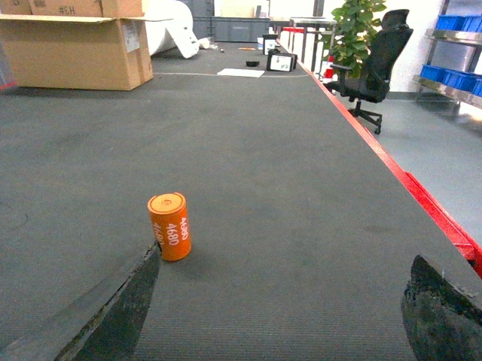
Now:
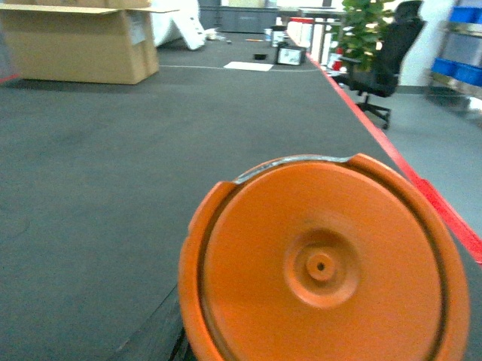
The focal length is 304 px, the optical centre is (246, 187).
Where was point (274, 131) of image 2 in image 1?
[266, 131]
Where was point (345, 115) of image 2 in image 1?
[334, 116]
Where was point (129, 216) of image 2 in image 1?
[126, 209]
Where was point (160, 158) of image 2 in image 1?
[155, 156]
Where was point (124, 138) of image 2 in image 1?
[120, 139]
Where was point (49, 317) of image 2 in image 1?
[49, 299]
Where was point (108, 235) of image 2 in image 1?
[105, 225]
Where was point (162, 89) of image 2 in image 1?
[156, 95]
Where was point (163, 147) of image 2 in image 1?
[157, 147]
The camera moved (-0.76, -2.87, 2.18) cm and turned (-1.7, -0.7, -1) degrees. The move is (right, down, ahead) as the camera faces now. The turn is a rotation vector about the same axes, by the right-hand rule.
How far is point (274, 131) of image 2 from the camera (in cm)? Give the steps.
Match in image 1: (266, 131)
Lens distortion: small
Without the rotation = (266, 131) rotated by (1.7, 0.7, 1) degrees = (271, 122)
Shift in y = 122 − 131 = -9 px, too small to triangulate
Depth by eye ≈ 81.2 cm
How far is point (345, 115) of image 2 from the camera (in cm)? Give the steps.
Match in image 1: (334, 116)
Lens distortion: small
Without the rotation = (334, 116) rotated by (1.7, 0.7, 1) degrees = (340, 108)
Shift in y = 108 − 115 = -7 px, too small to triangulate
Depth by eye ≈ 93.9 cm
